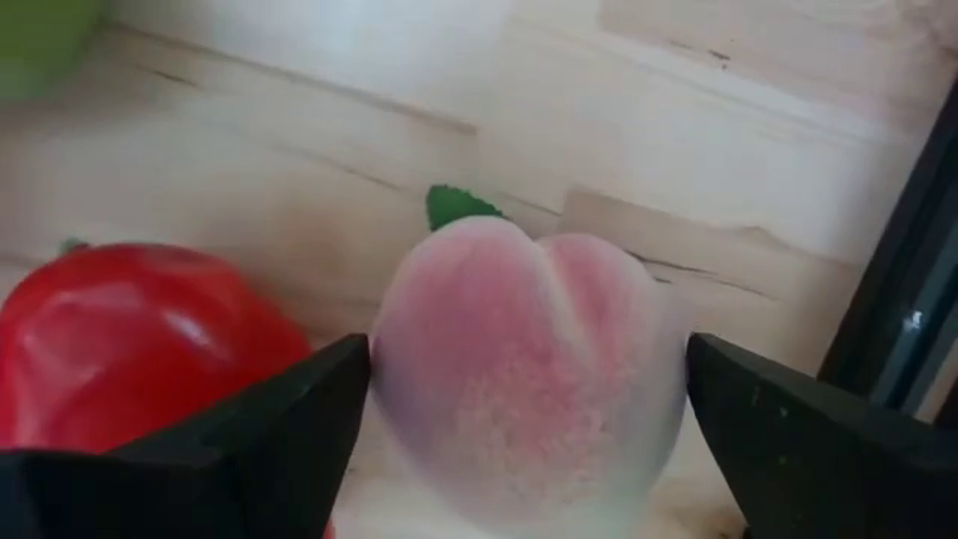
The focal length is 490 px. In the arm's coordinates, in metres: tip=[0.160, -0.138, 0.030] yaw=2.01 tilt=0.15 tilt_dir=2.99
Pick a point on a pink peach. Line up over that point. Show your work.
Pink peach: at (523, 360)
Spot straight below the gripper: (526, 354)
Gap right in the picture ≈ -0.002 m
Gap up in the picture ≈ 0.002 m
Picture right, in the arm's axes = (cos(yaw), sin(yaw)) = (cos(2.01), sin(2.01)) = (-0.425, 0.905)
Picture up, in the arm's axes = (-sin(yaw), cos(yaw)) = (-0.905, -0.425)
Move = gap right × picture right + gap up × picture up = -0.002 × (-0.425, 0.905) + 0.002 × (-0.905, -0.425) = (-0.001, -0.003) m
New position = tip + move = (0.160, -0.138) + (-0.001, -0.003) = (0.159, -0.141) m
Length of the move = √((-0.001)² + (-0.003)²) = 0.003 m
Already lined up (within 0.02 m)? 0.003 < 0.02, so yes
